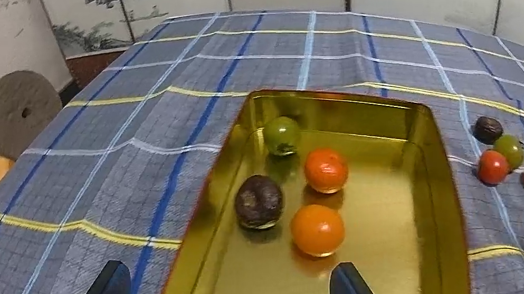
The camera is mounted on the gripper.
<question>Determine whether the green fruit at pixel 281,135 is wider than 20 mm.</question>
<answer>Yes</answer>
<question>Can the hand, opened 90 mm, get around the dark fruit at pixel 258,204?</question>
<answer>Yes</answer>
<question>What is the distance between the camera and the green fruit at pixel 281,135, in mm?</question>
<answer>282 mm</answer>
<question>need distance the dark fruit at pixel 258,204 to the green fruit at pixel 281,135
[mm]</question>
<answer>76 mm</answer>
